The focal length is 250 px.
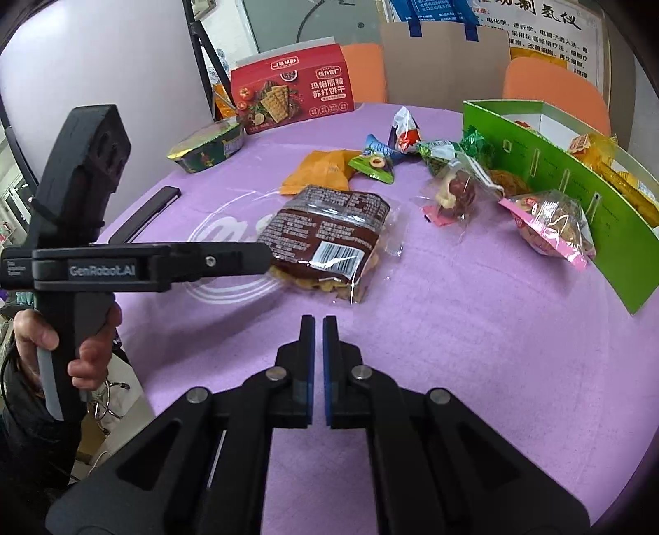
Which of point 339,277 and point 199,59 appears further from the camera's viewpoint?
point 199,59

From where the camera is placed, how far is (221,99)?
601 mm

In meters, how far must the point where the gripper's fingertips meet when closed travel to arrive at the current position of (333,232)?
0.064

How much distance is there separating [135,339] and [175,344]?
55mm

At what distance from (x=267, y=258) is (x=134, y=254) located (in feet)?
0.248

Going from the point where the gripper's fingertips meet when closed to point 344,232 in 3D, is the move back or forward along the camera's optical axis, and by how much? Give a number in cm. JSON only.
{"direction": "forward", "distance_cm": 3.3}

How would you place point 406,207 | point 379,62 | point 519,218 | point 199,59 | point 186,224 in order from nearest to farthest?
point 519,218
point 406,207
point 186,224
point 199,59
point 379,62

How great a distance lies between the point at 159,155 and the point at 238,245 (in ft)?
2.218

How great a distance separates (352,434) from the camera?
0.344 ft

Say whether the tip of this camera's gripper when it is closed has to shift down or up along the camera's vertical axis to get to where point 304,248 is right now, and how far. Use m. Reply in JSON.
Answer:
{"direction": "up", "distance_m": 0.043}

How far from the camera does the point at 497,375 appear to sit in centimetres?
10.3

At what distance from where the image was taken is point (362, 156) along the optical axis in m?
0.241

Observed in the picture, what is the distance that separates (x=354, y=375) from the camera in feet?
0.253

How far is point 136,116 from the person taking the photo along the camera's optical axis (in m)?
0.463

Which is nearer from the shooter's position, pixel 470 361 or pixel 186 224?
pixel 470 361

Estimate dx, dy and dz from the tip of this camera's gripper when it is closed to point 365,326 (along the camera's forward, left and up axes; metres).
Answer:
(0.017, -0.027, -0.004)

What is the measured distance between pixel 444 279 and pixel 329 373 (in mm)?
112

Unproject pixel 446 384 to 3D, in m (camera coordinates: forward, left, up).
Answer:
(0.110, -0.068, -0.067)

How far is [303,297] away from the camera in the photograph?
17.1 centimetres

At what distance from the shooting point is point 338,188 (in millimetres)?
234

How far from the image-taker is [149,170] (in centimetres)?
56.9

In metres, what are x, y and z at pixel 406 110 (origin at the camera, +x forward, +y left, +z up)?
(0.243, -0.102, 0.171)

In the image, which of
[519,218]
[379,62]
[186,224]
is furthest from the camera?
[379,62]

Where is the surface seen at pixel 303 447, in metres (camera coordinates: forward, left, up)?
(0.104, 0.008, -0.098)

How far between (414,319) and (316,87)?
0.448 m

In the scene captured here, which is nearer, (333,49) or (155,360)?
(155,360)

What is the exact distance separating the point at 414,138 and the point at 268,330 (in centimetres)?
24.4
